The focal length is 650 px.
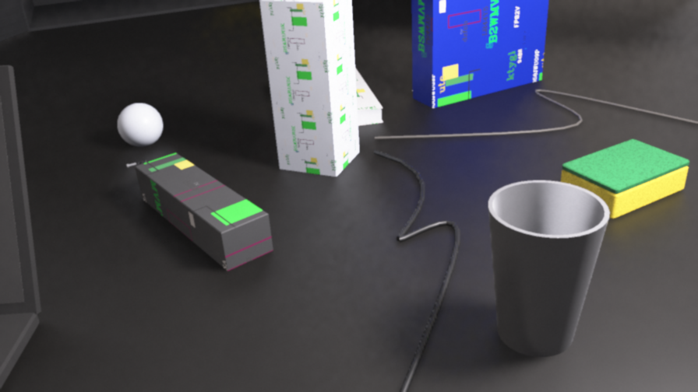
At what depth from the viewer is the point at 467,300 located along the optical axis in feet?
1.76

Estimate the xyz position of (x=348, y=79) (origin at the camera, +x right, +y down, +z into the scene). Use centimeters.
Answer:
(0.0, -13.4, 74.5)

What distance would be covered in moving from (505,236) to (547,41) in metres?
0.86

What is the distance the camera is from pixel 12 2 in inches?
57.07

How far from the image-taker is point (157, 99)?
102.8cm

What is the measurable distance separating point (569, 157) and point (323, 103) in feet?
0.97

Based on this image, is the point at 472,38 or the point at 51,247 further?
the point at 472,38

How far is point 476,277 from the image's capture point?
56.5 centimetres

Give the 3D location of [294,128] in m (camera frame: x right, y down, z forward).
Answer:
(-0.063, -0.077, 0.743)

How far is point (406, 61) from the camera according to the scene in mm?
1132

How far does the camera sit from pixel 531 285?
439 mm

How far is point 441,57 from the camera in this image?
0.90m

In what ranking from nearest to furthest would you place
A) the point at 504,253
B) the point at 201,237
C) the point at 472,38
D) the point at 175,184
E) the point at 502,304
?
the point at 504,253 < the point at 502,304 < the point at 201,237 < the point at 175,184 < the point at 472,38

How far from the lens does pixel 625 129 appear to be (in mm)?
825

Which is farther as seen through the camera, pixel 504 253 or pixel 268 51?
pixel 268 51

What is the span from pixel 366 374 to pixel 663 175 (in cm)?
38.2

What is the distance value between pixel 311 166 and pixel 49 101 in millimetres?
542
